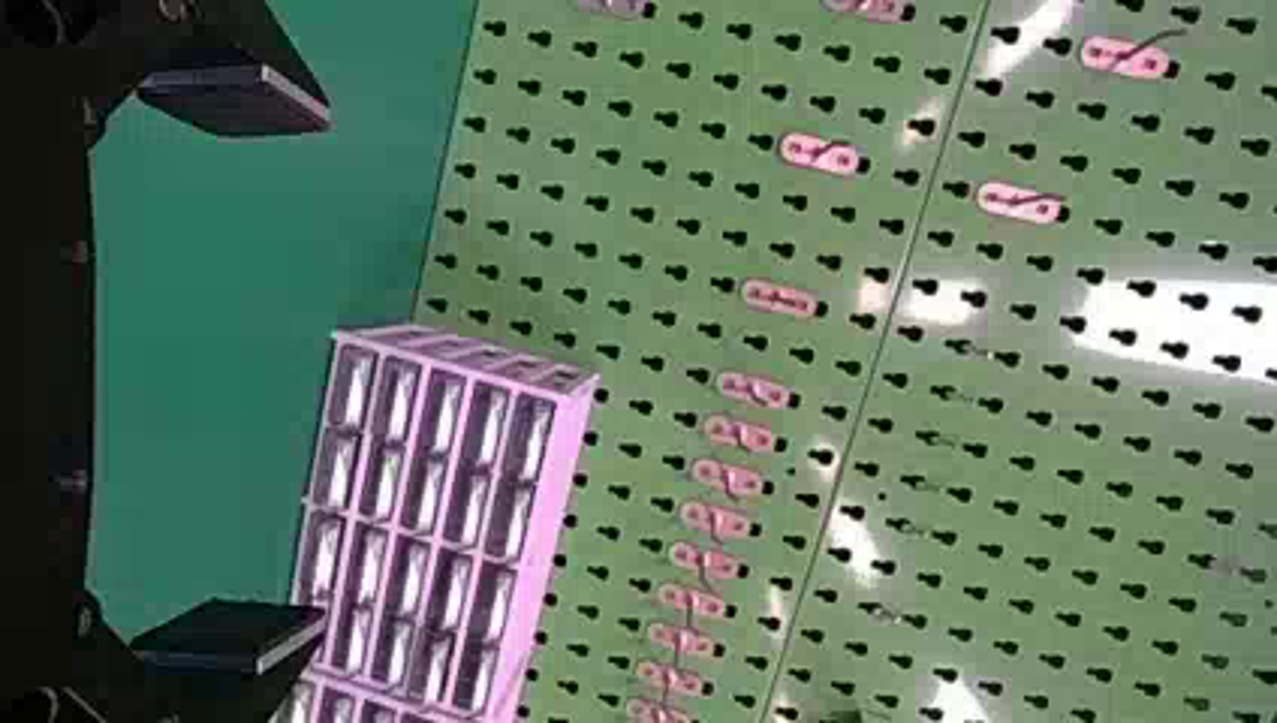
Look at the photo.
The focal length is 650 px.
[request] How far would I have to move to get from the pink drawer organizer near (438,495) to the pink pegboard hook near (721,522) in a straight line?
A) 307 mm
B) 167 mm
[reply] A
